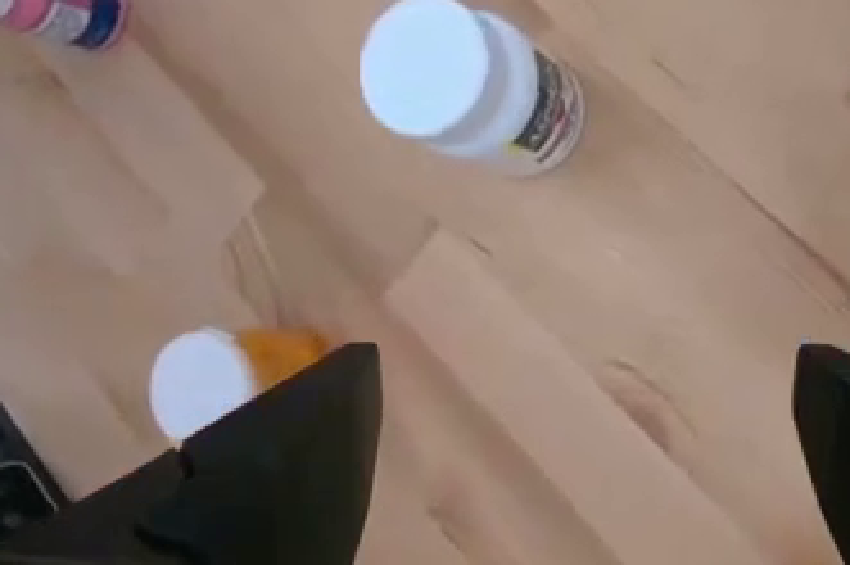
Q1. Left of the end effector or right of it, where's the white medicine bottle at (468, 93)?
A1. Left

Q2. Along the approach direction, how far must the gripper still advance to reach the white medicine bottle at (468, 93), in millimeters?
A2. Approx. 148 millimeters

